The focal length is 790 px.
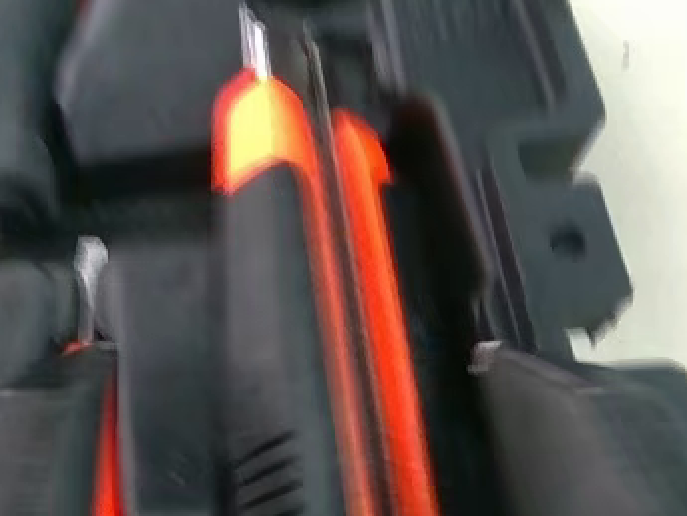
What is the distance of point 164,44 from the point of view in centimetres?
13.4

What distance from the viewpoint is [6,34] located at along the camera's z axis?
0.137 meters

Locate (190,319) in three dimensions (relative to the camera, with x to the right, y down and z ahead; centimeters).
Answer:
(-2.2, 0.9, 11.0)

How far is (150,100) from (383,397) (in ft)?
0.212

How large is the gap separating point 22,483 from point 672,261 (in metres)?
0.111

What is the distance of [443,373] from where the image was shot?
11.3cm

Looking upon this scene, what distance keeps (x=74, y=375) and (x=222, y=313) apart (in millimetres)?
21

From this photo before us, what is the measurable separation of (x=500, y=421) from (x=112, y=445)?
0.166 ft

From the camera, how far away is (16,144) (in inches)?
4.99

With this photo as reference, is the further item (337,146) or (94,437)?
(337,146)

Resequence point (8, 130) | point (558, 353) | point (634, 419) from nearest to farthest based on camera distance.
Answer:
point (634, 419) < point (558, 353) < point (8, 130)

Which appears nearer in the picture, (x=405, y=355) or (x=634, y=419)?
(x=634, y=419)

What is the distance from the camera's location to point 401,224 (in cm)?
12.2

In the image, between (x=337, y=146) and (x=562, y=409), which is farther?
(x=337, y=146)

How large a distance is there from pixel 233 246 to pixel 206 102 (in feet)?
0.113

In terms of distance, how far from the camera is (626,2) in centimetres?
16.6

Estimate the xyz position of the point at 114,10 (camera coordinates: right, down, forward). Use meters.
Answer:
(-0.040, -0.043, 0.138)

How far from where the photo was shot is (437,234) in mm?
123

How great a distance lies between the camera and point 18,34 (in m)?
0.138

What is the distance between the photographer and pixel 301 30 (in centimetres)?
13.6

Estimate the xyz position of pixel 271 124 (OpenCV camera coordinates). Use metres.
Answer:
(-0.011, -0.019, 0.117)

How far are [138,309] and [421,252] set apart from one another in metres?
0.043

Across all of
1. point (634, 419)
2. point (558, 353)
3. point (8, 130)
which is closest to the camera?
point (634, 419)
